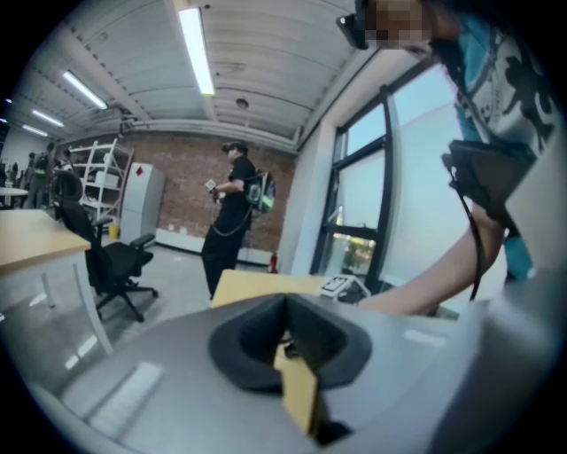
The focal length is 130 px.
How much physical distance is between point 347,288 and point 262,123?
313.6 centimetres

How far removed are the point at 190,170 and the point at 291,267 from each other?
277.3cm

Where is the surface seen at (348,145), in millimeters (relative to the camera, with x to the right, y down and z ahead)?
(876, -1130, 1582)

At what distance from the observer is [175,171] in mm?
2255

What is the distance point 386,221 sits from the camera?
33.97 inches

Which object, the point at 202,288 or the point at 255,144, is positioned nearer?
the point at 202,288

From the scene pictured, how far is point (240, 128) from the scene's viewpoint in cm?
209.6

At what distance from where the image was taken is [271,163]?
269.8 cm

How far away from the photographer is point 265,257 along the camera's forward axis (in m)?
2.814

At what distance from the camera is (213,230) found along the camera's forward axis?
1.153m

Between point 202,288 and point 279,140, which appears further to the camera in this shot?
point 279,140

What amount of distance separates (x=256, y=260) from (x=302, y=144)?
2.644 meters

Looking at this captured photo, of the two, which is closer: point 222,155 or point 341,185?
point 341,185

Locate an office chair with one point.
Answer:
[111,262]

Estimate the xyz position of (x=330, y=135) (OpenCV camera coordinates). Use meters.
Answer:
(0.694, -1.408, 1.745)

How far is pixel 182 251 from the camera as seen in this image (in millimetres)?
2391

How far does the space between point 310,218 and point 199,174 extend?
2.432 m

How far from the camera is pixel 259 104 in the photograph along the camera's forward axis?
1.793m
